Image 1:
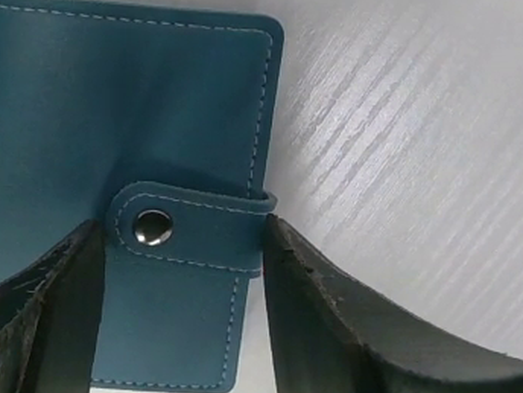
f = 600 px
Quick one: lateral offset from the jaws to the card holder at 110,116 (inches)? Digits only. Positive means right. -0.7
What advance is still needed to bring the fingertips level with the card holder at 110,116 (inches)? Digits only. 0.7
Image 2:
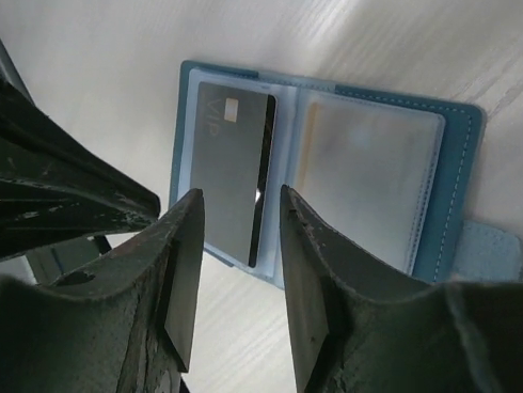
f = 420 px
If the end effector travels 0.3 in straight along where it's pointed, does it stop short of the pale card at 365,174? Yep.
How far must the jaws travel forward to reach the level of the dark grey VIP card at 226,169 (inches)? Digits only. 1.9
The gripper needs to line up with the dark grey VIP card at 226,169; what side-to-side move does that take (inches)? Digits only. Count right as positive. -0.4
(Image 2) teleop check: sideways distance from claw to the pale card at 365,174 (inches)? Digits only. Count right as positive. +1.9
